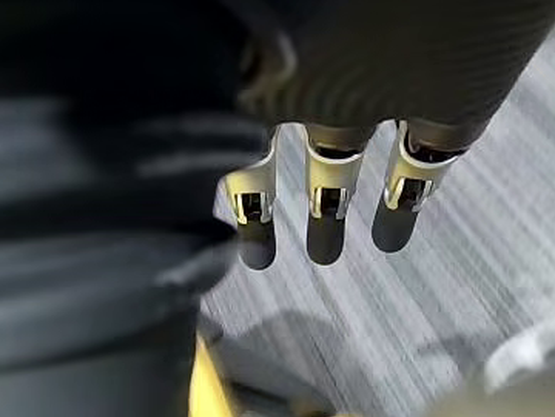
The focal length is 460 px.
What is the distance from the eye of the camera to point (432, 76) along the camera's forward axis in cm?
7.6

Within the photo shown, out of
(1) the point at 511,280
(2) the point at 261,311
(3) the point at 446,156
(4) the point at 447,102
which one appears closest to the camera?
(4) the point at 447,102

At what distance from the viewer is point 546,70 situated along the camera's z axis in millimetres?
651

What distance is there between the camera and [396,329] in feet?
1.90

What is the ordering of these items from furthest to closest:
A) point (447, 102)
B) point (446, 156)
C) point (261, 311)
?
point (261, 311) → point (446, 156) → point (447, 102)

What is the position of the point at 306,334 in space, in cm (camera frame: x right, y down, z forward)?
(4.0, 17.7, 63.3)

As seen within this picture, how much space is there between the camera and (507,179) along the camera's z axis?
0.60 m

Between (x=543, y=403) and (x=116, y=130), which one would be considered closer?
(x=116, y=130)

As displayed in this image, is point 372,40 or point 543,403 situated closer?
point 372,40

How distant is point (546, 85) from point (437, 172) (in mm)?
615

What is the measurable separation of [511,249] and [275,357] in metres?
0.34

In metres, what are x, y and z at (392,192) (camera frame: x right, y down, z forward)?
(0.037, -0.005, 0.151)

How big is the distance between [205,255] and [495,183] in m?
0.63

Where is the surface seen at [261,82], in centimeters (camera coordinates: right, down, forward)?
(-0.2, -1.6, 6.5)

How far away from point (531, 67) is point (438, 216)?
246mm

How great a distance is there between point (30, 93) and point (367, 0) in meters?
0.04

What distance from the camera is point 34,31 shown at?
0.04 metres

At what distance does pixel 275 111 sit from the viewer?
7.8 cm

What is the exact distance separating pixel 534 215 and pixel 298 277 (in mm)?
323

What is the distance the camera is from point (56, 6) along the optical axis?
0.04 m

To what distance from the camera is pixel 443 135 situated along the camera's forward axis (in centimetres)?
11.0

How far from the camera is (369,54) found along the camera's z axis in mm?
69

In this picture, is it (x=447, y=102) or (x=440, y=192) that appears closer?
(x=447, y=102)
